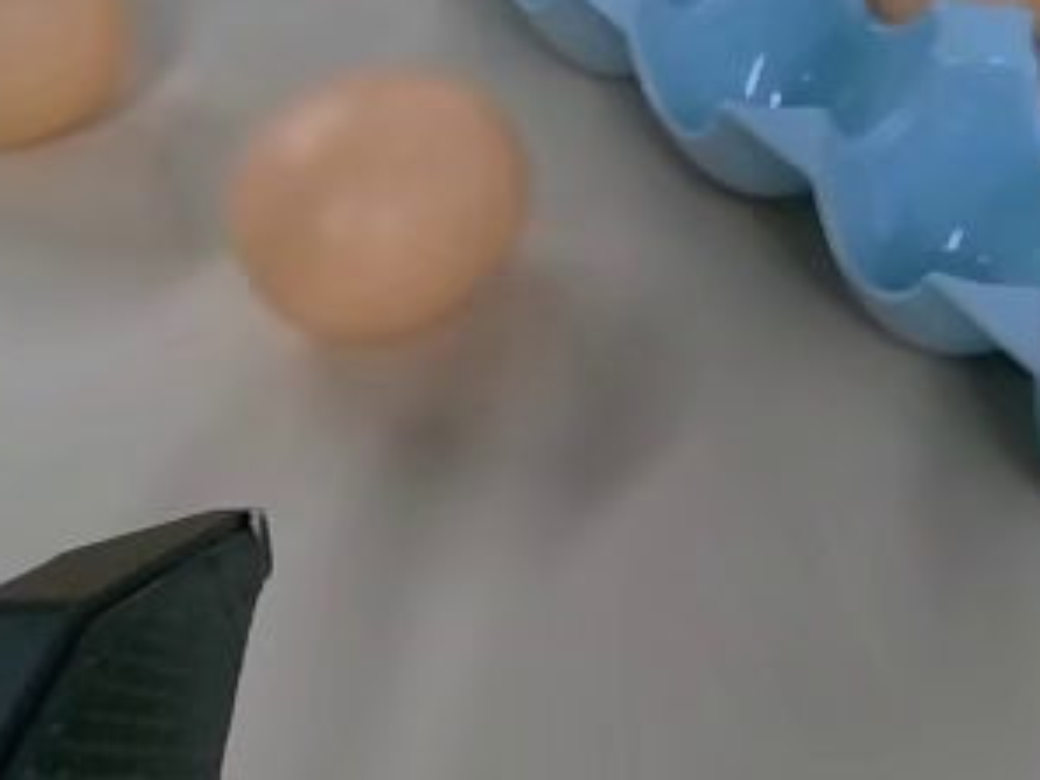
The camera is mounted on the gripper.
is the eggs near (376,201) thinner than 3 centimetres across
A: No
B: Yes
A: No
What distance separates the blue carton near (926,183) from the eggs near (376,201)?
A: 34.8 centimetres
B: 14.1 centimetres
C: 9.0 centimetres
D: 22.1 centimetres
C: 9.0 centimetres
